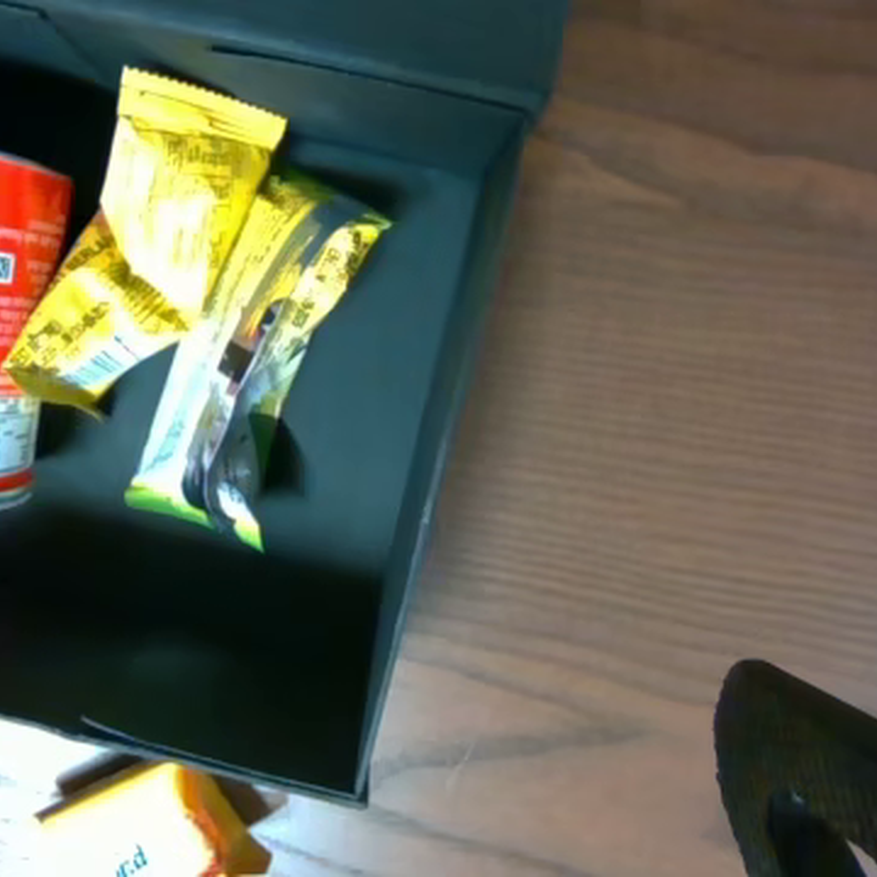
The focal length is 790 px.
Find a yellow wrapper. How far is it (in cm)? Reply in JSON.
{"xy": [196, 142], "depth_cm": 21.8}
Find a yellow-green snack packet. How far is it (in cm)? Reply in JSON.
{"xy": [310, 232], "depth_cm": 23.2}
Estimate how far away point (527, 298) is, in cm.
26.0
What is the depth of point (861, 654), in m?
0.271
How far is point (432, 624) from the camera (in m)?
0.281
